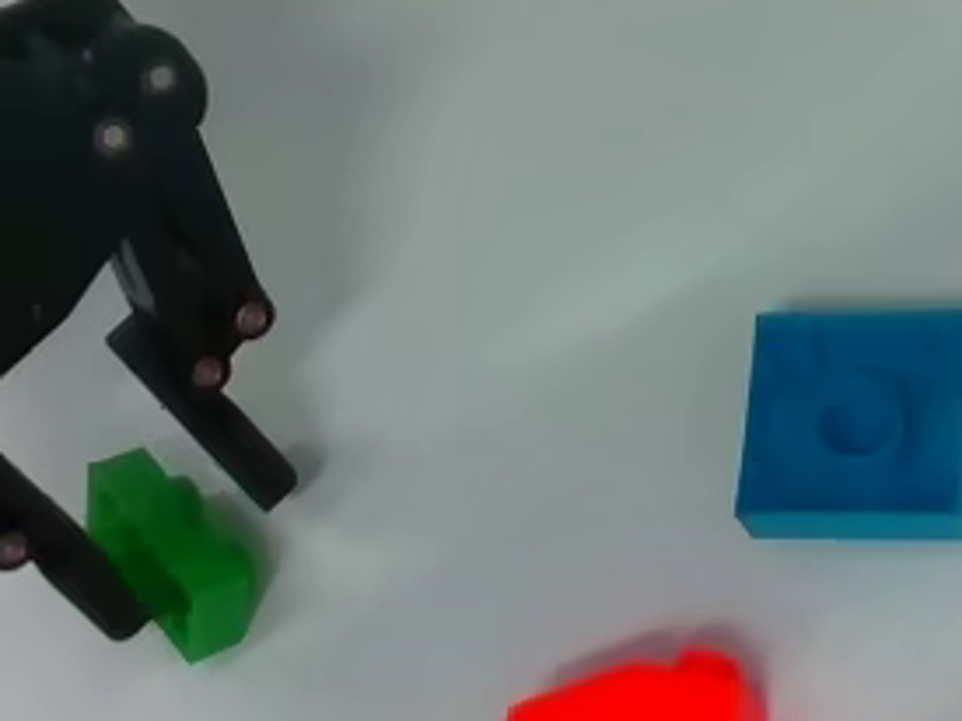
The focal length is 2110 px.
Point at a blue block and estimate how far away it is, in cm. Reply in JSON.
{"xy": [865, 400], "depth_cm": 29.9}
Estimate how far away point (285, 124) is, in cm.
36.7
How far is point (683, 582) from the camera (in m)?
0.31
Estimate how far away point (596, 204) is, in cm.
34.0
